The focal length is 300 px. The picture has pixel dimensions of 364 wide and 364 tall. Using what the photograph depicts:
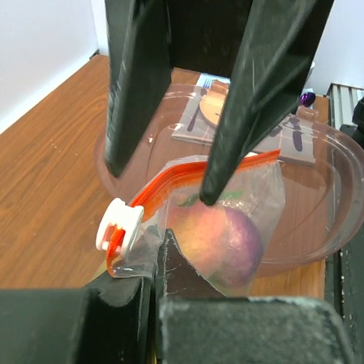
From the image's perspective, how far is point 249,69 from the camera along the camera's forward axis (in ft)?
0.336

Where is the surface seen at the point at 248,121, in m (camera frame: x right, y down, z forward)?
(0.024, -0.022, 0.108)

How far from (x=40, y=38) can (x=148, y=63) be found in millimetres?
740

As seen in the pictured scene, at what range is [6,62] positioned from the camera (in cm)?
64.4

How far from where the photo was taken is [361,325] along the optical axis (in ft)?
1.309

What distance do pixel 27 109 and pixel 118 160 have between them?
0.705m

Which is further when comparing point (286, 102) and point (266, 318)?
point (286, 102)

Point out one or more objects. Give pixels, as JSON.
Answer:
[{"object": "fake food", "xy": [233, 239]}]

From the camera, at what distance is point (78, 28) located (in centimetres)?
84.9

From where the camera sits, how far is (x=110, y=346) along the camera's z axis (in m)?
0.048

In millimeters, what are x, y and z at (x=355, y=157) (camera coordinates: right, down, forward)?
(286, -40, 487)

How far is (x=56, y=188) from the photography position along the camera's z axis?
55.2 cm

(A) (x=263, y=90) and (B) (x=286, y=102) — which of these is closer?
(A) (x=263, y=90)

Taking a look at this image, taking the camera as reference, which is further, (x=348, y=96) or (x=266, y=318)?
(x=348, y=96)

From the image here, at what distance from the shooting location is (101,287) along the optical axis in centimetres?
7.5

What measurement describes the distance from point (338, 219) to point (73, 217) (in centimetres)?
42.7

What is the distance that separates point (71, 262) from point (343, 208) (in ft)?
1.398

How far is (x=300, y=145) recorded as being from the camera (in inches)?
23.45
